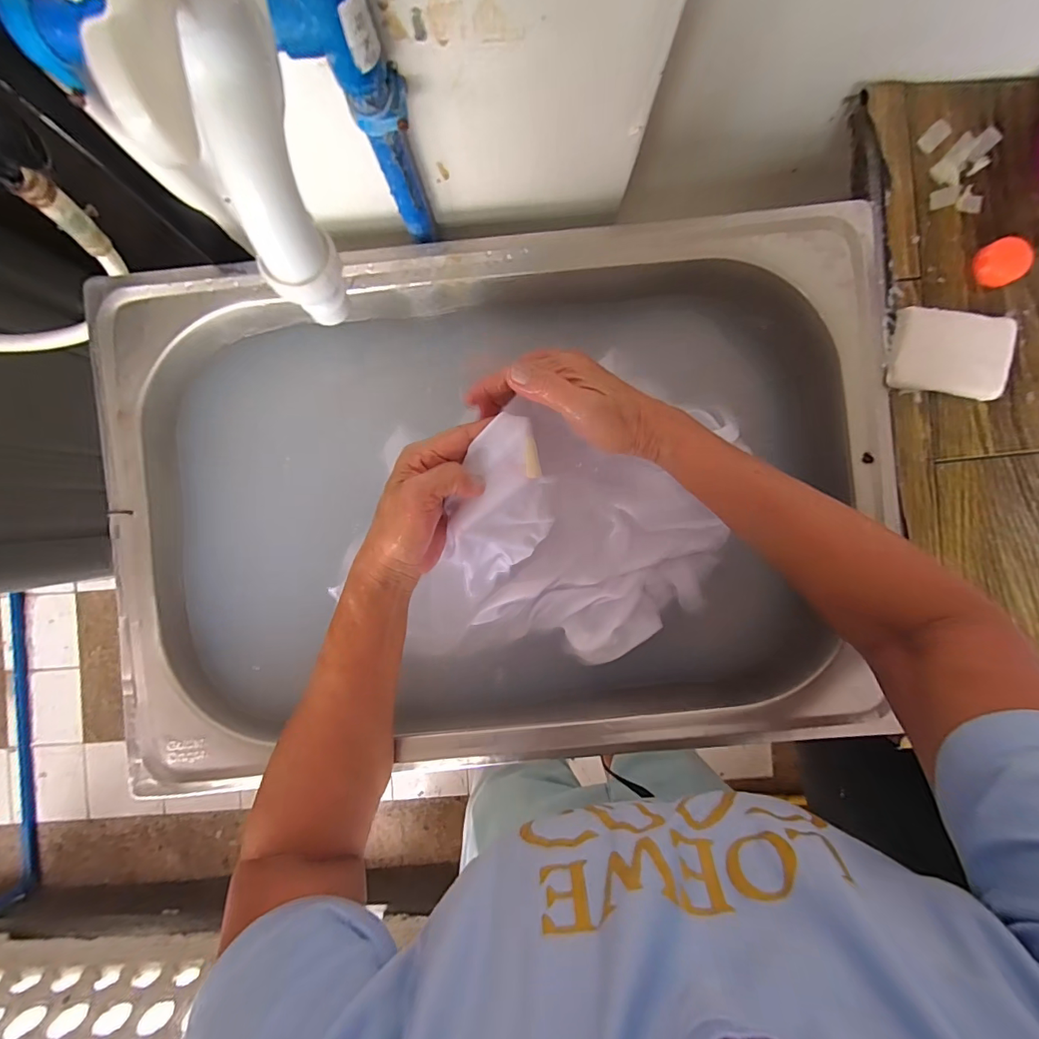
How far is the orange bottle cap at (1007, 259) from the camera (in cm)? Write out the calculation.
Endpoints: (972, 261), (1034, 261)
Physical size ≈ 4.5 cm
Size in the image = 1034 − 972 = 62 px
Focal length ≈ 450 px
Depth = focal length × physical size / size in the image = 450 × 4.5 / 62 = 32.7 cm
